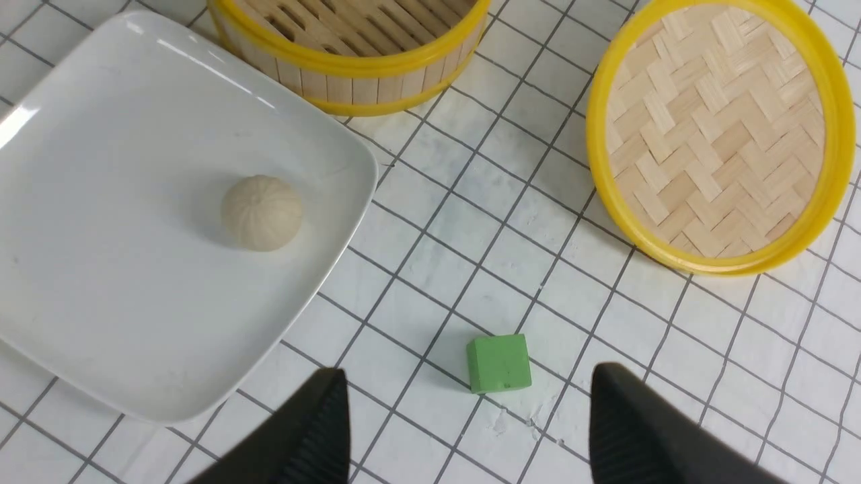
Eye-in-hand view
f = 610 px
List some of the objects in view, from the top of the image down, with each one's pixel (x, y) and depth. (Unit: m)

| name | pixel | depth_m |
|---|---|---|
| bamboo steamer basket | [344, 57] | 0.416 |
| woven bamboo steamer lid | [720, 136] | 0.483 |
| white plate | [121, 277] | 0.408 |
| green cube | [496, 364] | 0.392 |

